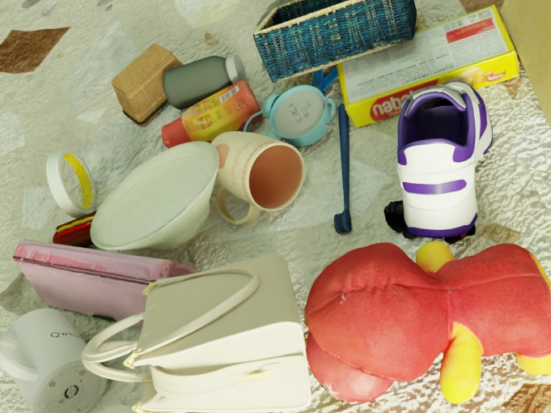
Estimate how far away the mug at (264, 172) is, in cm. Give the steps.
Edge pixels: (246, 132), (246, 225)
Physical span ≈ 11.0 cm
Apparent span = 225 - 132 = 93 px
Focal length ≈ 740 px
Distance = focal length · physical span / apparent span = 740 · 11.0 / 93 = 87.5 cm
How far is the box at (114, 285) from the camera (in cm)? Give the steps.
Edge pixels: (16, 247), (194, 272)
Physical span ≈ 20.6 cm
Apparent span = √((194 - 16)² + (272 - 247)²) = 180 px
Distance = focal length · physical span / apparent span = 740 · 20.6 / 180 = 84.7 cm
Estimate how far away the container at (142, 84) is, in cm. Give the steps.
Edge pixels: (122, 110), (175, 56)
Physical span ≈ 11.0 cm
Apparent span = √((175 - 122)² + (110 - 56)²) = 76 px
Distance = focal length · physical span / apparent span = 740 · 11.0 / 76 = 107.1 cm
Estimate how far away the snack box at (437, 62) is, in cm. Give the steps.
Edge pixels: (343, 100), (511, 39)
Physical span ≈ 21.4 cm
Apparent span = √((511 - 343)² + (100 - 39)²) = 179 px
Distance = focal length · physical span / apparent span = 740 · 21.4 / 179 = 88.5 cm
